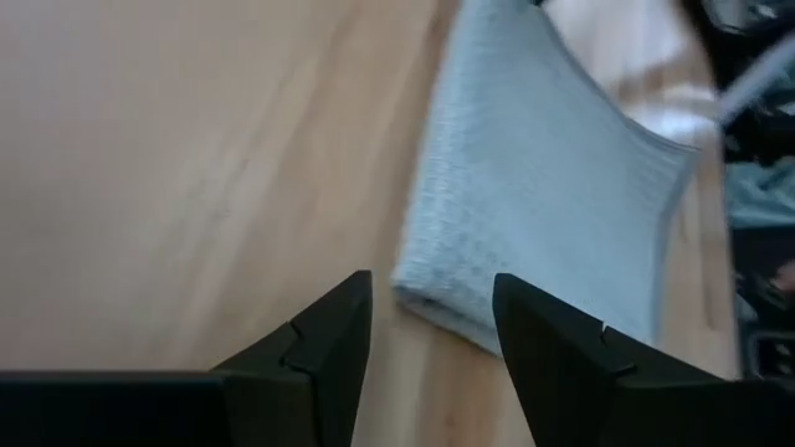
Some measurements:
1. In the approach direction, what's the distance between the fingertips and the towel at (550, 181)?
10.1 centimetres
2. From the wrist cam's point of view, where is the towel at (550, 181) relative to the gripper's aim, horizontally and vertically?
6.5 centimetres right, 0.8 centimetres up
